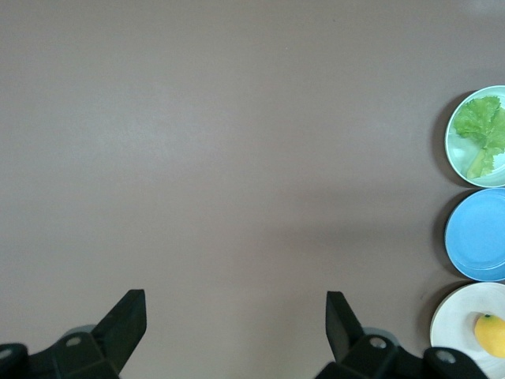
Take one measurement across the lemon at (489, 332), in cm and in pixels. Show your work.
Physical span ≈ 7.3 cm
Opposite edges: (489, 315), (489, 353)
Span in the image = 353 - 315 = 38 px
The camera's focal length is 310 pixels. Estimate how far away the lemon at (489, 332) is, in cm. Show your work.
Depth = focal length * physical span / span in the image = 310 * 7.3 / 38 = 59.6 cm
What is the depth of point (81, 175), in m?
0.618
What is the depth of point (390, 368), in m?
0.094
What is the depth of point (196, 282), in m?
0.646
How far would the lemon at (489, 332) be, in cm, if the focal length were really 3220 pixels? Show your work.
Depth = focal length * physical span / span in the image = 3220 * 7.3 / 38 = 618.6 cm
